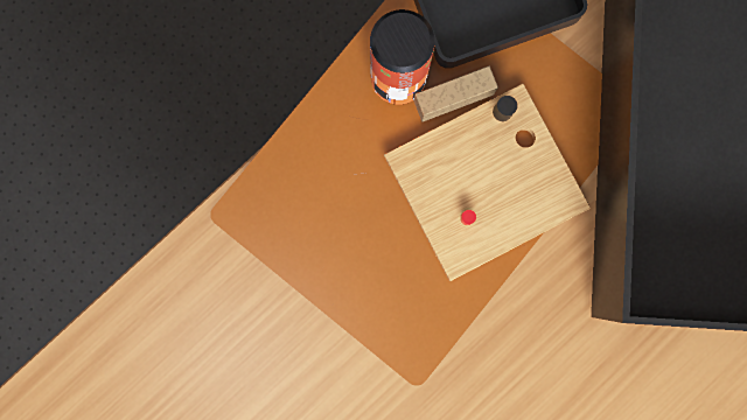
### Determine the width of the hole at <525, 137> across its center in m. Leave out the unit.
0.02

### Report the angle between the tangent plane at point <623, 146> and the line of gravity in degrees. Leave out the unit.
1

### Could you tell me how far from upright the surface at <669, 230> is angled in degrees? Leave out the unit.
90

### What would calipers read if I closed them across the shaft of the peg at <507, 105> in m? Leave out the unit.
0.02

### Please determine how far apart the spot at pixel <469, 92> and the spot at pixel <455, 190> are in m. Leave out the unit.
0.09

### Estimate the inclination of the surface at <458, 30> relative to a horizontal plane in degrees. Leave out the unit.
0

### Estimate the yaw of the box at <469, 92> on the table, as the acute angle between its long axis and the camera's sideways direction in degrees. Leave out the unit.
21

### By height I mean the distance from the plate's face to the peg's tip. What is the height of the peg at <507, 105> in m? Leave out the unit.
0.03

